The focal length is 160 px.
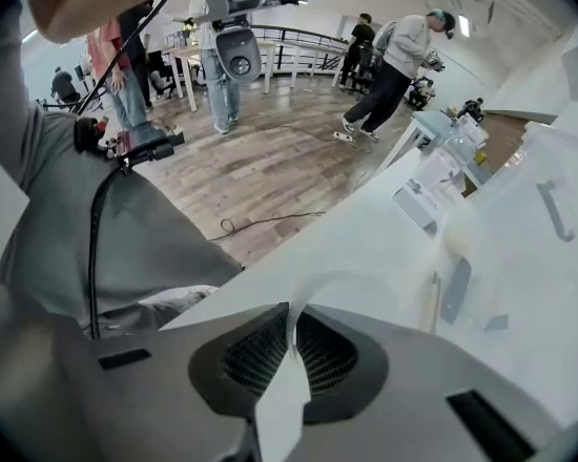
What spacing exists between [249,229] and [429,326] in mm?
1024

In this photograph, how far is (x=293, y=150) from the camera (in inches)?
57.84

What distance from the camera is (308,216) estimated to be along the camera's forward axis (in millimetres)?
1160

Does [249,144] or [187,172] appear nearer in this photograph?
[187,172]

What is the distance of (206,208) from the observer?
3.603 feet

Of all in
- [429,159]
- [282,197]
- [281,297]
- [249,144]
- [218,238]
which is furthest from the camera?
[249,144]

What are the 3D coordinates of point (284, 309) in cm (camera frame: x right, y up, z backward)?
(-0.3, -5.3, -10.2)

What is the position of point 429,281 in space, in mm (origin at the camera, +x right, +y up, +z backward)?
(239, -88, -213)

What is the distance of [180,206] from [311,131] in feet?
5.170

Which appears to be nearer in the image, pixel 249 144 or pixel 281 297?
pixel 281 297

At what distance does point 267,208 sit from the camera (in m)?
1.150

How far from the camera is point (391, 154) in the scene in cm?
101.5

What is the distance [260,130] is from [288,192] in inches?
36.01

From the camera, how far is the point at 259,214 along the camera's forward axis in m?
1.120

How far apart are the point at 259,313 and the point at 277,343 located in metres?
0.025

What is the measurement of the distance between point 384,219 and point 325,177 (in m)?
1.201

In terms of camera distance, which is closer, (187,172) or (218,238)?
(218,238)

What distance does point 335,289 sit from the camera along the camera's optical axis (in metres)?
0.198

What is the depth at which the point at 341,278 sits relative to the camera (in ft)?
0.671

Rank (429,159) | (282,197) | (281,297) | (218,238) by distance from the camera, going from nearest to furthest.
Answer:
1. (281,297)
2. (429,159)
3. (218,238)
4. (282,197)

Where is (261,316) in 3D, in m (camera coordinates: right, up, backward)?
(-0.017, -0.052, -0.089)

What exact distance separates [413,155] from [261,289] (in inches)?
21.39

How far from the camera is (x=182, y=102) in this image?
176.6 cm
